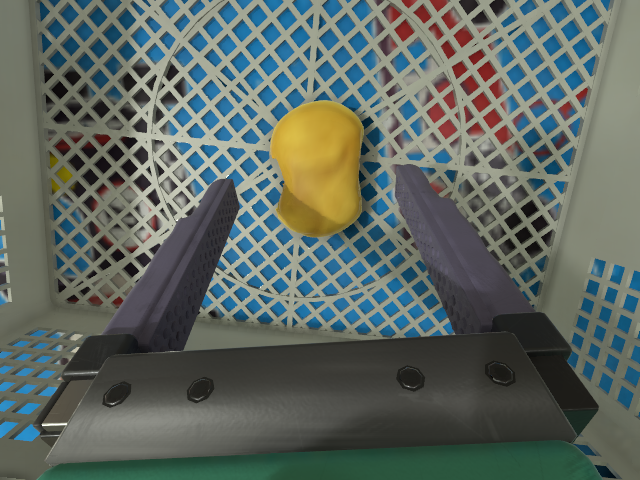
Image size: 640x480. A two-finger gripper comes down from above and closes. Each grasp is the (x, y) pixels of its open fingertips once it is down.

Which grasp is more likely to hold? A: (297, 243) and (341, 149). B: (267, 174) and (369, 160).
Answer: B

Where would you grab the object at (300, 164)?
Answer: [[259, 170], [373, 172]]

